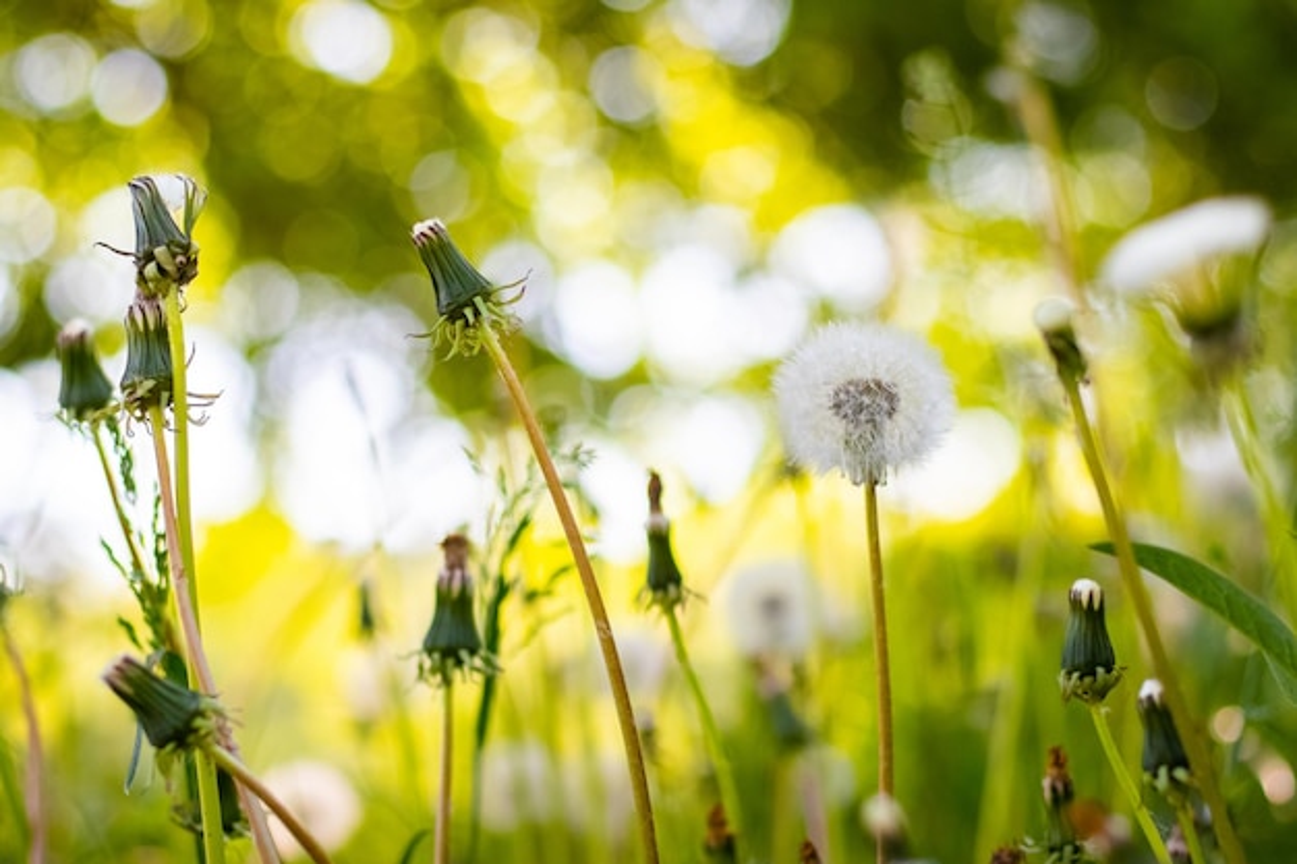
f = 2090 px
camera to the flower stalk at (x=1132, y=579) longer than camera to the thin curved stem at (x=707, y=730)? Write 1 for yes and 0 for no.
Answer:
0
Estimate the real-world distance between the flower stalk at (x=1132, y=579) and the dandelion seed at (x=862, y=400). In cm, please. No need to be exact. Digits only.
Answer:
10
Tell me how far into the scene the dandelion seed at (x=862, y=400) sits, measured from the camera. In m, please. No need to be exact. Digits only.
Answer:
0.49
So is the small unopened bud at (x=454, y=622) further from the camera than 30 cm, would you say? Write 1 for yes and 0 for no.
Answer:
1
